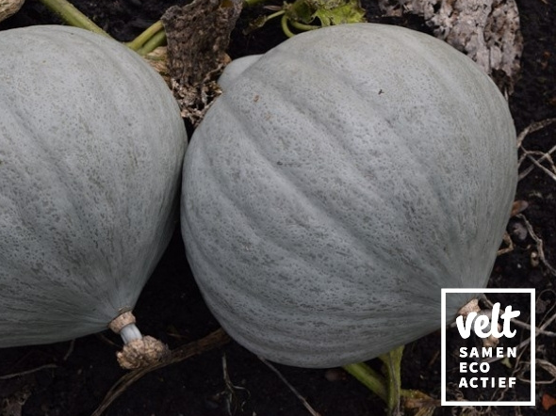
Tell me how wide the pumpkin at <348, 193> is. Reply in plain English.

The width of the pumpkin at <348, 193> is 10 in.

